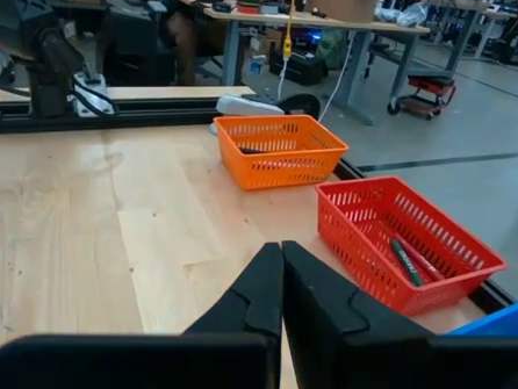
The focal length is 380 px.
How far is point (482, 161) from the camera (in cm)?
274.7
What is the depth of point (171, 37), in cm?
279.5
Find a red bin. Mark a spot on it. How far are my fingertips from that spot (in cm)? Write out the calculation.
Where the fingertips would meet: at (278, 257), depth ≈ 10.9 cm
Red bin: at (405, 239), depth ≈ 41.3 cm
Forward = object depth - fingertip depth = 41.3 - 10.9 = 30.4 cm
Right of the fingertips ≈ 17.0 cm
Down from the fingertips ≈ 3.3 cm
Distance = sqrt(forward^2 + right^2 + down^2) = sqrt(30.4^2 + 17.0^2 + 3.3^2) = 35.0 cm
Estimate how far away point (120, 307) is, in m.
0.303
